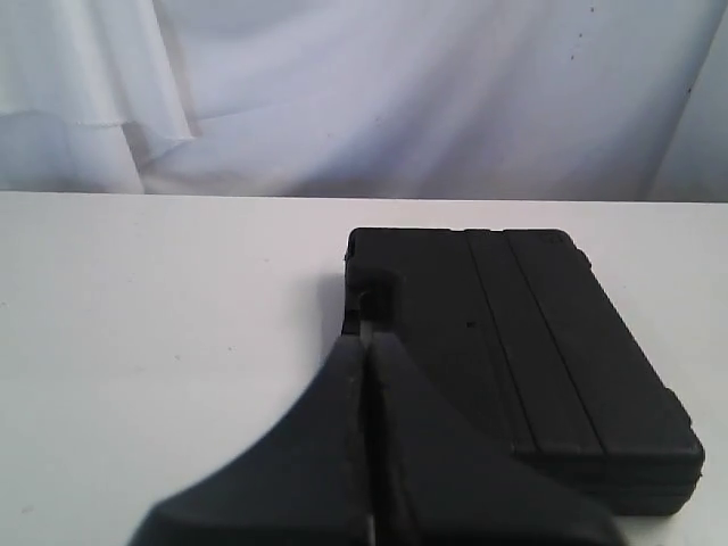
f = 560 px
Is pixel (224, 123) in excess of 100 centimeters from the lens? no
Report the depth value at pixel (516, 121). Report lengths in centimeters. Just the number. 86.0
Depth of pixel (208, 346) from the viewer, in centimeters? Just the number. 48.1
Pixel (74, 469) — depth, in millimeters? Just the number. 378
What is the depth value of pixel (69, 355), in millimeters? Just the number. 472
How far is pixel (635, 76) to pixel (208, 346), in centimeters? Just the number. 70.5
